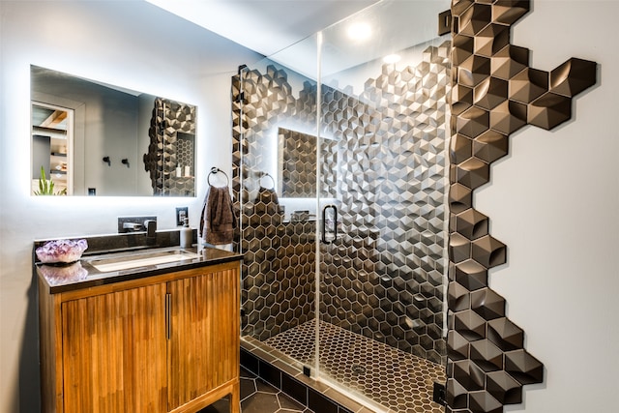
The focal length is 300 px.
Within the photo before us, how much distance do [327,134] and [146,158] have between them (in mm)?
1308

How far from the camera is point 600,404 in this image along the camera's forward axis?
0.99 metres

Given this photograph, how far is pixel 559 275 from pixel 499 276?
18 centimetres

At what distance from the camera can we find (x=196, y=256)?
1.71 m

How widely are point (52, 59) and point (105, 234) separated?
3.25ft

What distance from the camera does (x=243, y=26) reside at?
7.26ft

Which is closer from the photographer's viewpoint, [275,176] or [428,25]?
[428,25]

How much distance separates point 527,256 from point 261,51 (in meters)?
2.48

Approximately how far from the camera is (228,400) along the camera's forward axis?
1929 mm

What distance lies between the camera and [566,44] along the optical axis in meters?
1.01

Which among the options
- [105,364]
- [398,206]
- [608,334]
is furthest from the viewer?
[398,206]

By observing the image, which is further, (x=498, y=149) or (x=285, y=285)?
(x=285, y=285)

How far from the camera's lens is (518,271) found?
43.8 inches

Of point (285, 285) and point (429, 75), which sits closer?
point (429, 75)

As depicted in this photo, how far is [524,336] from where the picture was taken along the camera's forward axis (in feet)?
3.62

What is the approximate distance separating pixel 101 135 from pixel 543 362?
2.42m

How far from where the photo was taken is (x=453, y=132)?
4.04 feet

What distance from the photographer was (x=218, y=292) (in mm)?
1614

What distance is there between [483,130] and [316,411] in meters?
1.76

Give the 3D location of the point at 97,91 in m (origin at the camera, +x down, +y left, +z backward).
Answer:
(-0.68, 1.26, -1.77)

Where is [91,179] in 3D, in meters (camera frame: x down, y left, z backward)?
(-0.16, 1.28, -1.75)

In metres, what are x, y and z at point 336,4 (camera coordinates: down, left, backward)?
(-1.33, -0.18, -1.96)

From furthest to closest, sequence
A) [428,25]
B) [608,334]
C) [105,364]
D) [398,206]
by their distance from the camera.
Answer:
[398,206] → [428,25] → [105,364] → [608,334]
